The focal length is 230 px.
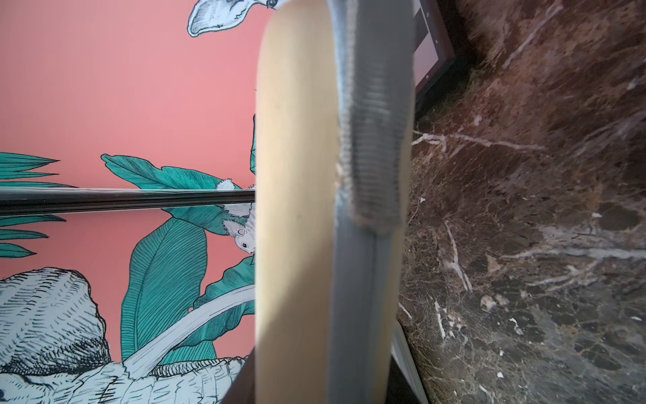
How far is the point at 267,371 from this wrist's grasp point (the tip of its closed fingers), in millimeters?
48

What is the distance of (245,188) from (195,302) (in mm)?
335

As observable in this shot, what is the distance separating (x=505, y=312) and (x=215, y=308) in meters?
0.624

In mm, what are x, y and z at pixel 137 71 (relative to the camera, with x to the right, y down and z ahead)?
(-318, -222, 395)

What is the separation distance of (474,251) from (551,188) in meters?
0.083

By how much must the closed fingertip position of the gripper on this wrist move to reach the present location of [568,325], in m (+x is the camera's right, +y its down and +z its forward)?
(0.173, 0.027, 0.066)

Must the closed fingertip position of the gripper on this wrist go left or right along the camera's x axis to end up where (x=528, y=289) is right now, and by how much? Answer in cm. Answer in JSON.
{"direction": "right", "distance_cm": 16.5}

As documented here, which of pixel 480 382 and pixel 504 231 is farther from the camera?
pixel 480 382

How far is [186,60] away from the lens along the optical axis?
0.390 m

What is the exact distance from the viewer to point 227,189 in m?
0.729

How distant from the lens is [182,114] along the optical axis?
0.481m

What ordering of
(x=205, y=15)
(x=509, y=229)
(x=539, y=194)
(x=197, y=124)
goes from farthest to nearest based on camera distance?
1. (x=197, y=124)
2. (x=205, y=15)
3. (x=509, y=229)
4. (x=539, y=194)

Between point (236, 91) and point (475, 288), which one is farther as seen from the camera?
point (236, 91)

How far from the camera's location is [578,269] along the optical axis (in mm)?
154

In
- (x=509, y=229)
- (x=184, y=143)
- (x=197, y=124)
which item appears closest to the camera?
(x=509, y=229)

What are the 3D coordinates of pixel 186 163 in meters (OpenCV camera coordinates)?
(-0.359, -0.110, 0.613)

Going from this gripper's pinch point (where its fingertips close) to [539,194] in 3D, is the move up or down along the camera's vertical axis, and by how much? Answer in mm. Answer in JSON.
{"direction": "up", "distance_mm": 60}

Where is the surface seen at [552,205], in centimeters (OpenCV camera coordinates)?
(17.1, -0.1, 16.6)

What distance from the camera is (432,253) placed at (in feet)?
0.911

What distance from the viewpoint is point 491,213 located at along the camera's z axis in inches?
8.19

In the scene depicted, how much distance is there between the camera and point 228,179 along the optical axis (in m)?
0.697

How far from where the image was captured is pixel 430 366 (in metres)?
0.291

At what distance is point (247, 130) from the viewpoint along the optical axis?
1.781ft

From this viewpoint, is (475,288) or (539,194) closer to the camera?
(539,194)

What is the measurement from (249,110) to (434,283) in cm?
46.5

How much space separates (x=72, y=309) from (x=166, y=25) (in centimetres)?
62.0

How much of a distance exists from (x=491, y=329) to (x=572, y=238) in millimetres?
106
